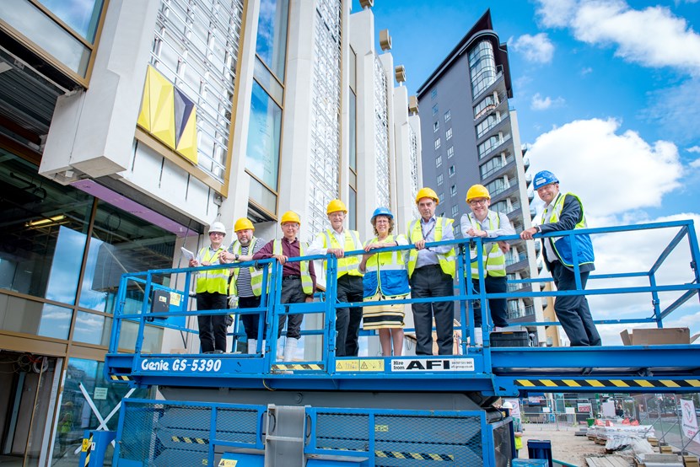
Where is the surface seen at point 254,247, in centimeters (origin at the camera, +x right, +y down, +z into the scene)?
(-144, 21, 704)

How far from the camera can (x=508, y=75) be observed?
6744 centimetres

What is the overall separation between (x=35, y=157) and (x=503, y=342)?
9.58 meters

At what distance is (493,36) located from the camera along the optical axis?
6656cm

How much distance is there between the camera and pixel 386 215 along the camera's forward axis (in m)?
6.10

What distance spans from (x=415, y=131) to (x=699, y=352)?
29.9 metres

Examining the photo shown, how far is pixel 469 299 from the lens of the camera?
4855mm

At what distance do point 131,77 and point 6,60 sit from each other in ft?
5.74

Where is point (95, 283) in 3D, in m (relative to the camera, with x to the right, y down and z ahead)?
(-5.58, 1.10, 10.24)

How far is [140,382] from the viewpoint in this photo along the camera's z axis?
6.27 metres

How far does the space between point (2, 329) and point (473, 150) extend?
59.0 m

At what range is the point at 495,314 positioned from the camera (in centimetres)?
562

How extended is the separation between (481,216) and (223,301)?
12.8 ft

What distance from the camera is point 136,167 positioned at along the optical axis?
27.6 ft

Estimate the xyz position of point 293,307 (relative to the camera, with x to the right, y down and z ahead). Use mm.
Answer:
(-690, 894, 5652)

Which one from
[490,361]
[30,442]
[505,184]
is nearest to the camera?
[490,361]

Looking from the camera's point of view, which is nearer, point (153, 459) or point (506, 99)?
point (153, 459)

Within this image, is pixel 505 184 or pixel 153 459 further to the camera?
pixel 505 184

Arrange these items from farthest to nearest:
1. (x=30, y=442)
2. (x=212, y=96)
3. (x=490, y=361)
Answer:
(x=212, y=96) → (x=30, y=442) → (x=490, y=361)

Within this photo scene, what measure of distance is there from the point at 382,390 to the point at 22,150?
8.62 metres

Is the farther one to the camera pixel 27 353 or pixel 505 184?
pixel 505 184

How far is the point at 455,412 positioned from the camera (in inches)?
180

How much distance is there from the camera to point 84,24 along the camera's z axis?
8094 millimetres
